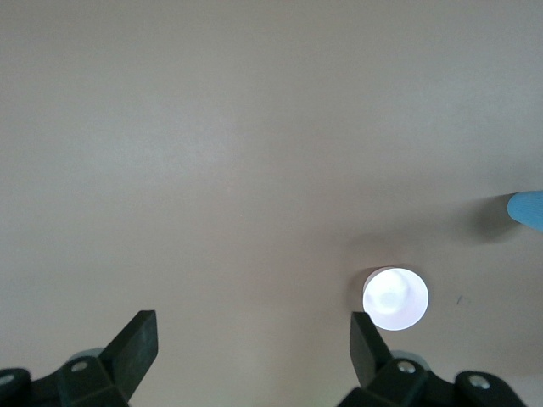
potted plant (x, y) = Can't see any potted plant
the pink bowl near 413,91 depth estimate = Not in view
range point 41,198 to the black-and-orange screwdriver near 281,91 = Not in view
